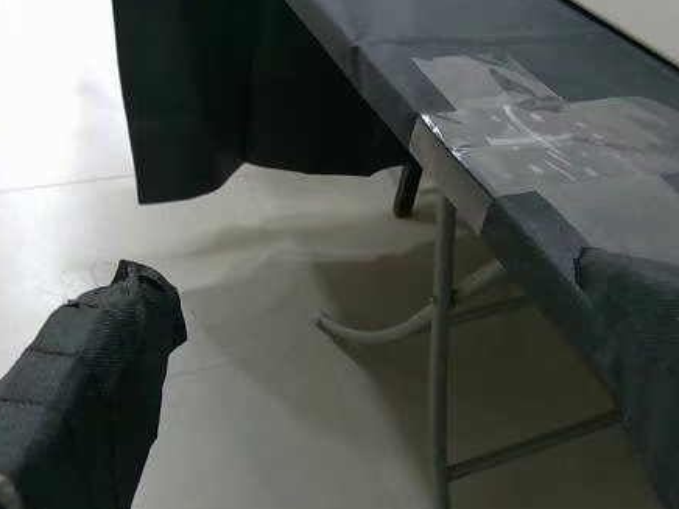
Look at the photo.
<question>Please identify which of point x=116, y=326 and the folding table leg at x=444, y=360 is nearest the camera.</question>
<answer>Point x=116, y=326.</answer>
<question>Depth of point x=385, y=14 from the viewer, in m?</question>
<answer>About 0.335 m.</answer>
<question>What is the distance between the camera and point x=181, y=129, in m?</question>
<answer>About 0.887 m.</answer>
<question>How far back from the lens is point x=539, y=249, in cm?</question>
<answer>About 20.0 cm.</answer>
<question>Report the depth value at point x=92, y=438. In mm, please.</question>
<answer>About 74 mm.</answer>
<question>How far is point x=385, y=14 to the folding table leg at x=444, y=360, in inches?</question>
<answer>About 18.2 in.</answer>
